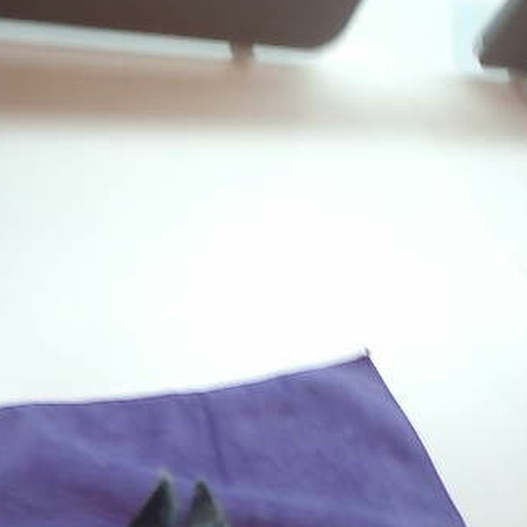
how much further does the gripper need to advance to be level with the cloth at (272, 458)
The cloth at (272, 458) is 26.3 centimeters ahead.
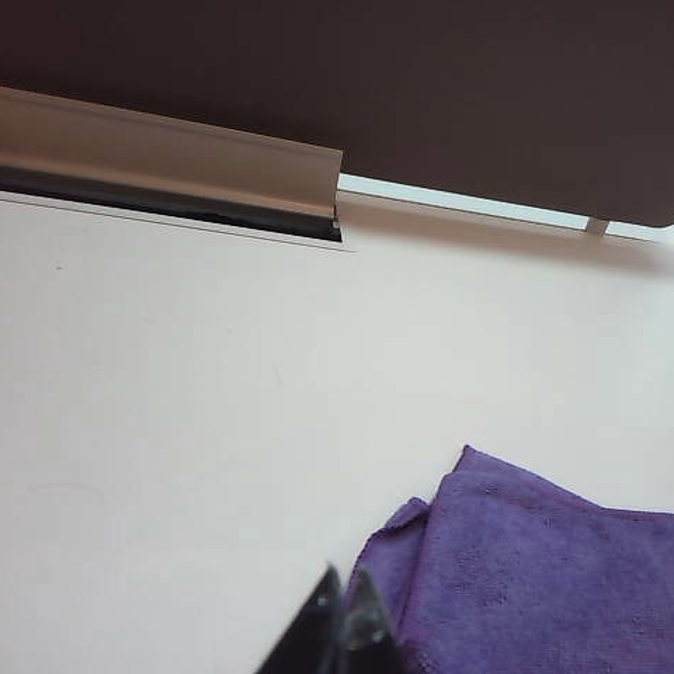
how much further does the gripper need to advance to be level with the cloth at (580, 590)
The cloth at (580, 590) is 12.3 centimeters ahead.
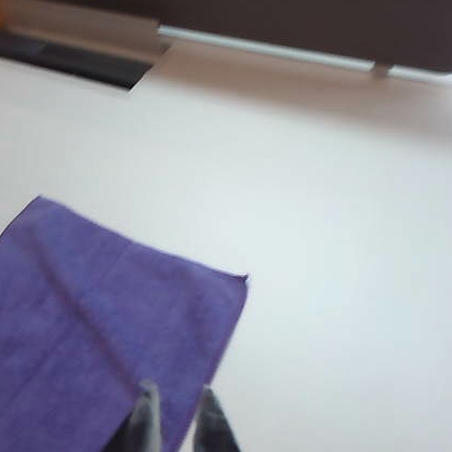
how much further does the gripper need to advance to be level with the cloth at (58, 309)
The cloth at (58, 309) is 29.3 centimeters ahead.
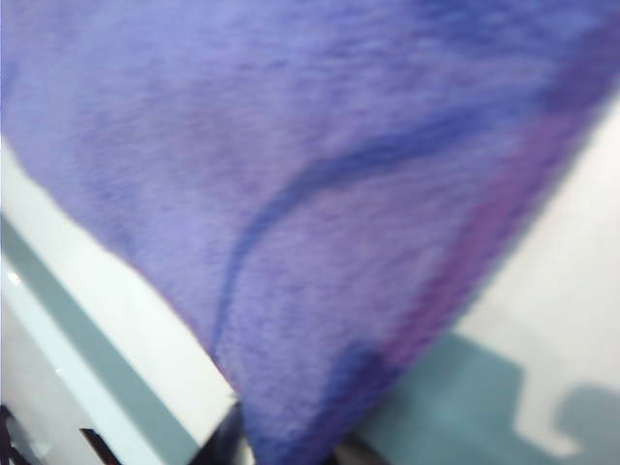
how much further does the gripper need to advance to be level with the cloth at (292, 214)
The cloth at (292, 214) is 0.5 centimeters ahead.
